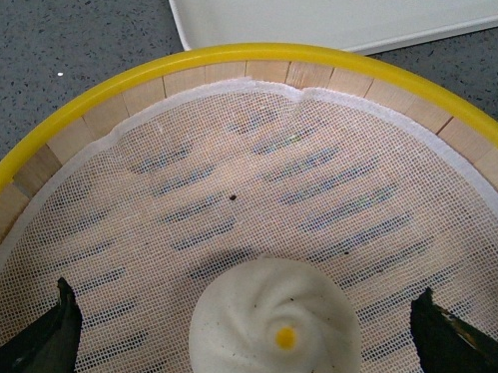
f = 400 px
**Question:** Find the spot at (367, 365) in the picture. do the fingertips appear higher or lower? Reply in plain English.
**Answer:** The fingertips are higher in the picture.

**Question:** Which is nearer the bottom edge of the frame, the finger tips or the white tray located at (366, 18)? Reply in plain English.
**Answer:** The finger tips are nearer the bottom of the frame than the white tray located at (366, 18).

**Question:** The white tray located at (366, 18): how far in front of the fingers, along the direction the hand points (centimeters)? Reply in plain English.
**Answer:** About 19.9 centimeters along the axis.

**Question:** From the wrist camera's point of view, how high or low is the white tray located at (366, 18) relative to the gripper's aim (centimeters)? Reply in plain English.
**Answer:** 6.0 centimeters up in the tool frame.

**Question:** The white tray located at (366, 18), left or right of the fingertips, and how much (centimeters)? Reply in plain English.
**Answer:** Just about 9.1 centimeters right.

